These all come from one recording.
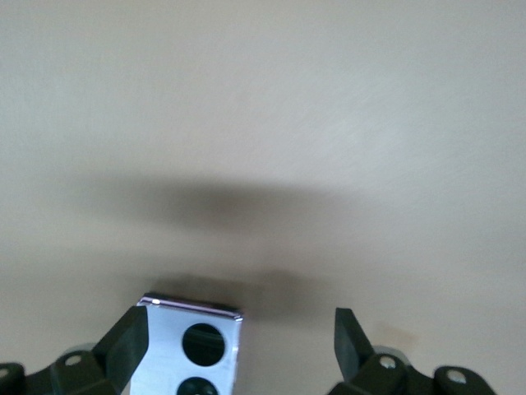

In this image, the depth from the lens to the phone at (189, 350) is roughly 215 millimeters.
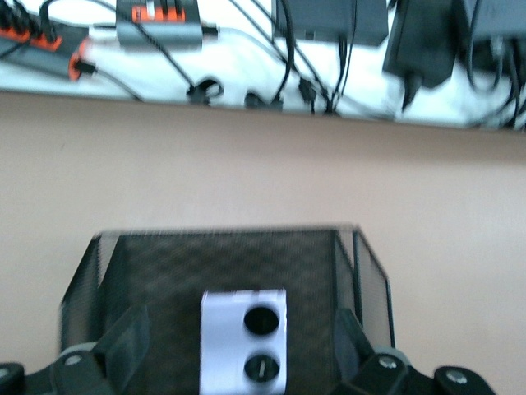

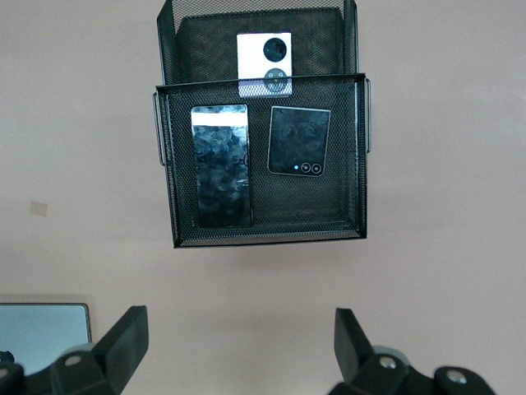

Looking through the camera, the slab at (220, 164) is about 413 millimeters away.
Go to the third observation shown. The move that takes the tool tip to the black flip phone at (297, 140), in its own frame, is 54 millimeters right, 105 millimeters up and 250 millimeters forward.
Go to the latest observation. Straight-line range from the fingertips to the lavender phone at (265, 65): 368 millimeters.
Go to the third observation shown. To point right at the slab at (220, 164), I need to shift 44 millimeters left and 74 millimeters up.
